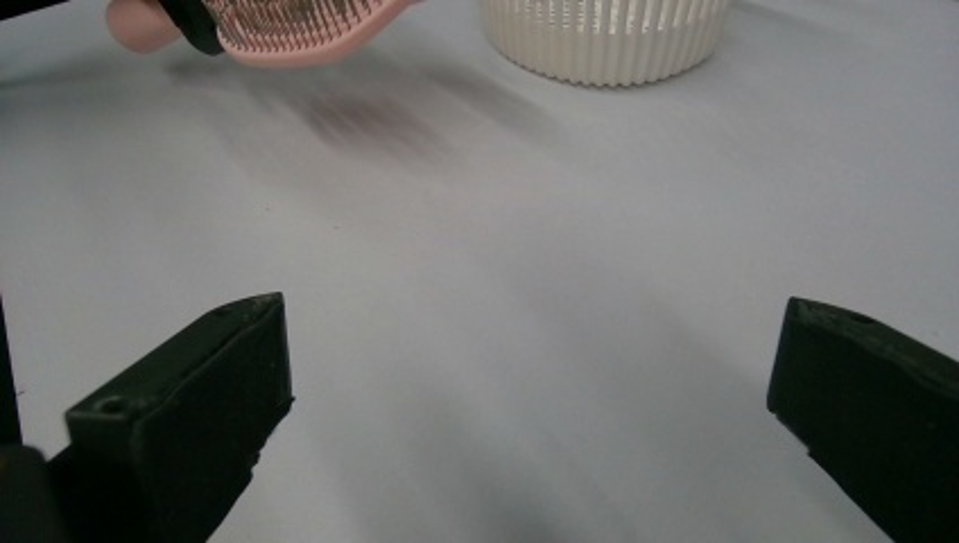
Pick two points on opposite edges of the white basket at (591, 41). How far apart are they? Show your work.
Actual size ≈ 12.4 cm
Opposite edges: (491, 42), (715, 42)
Size in the image = 715 − 491 = 224 px
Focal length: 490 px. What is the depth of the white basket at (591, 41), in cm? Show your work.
Distance = focal length × actual size ÷ size in the image = 490 × 12.4 ÷ 224 = 27.1 cm
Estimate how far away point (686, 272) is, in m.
0.185
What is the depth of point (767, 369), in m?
0.157
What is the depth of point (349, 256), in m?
0.206
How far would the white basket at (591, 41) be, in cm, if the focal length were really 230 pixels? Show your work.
Distance = focal length × actual size ÷ size in the image = 230 × 12.4 ÷ 224 = 12.7 cm
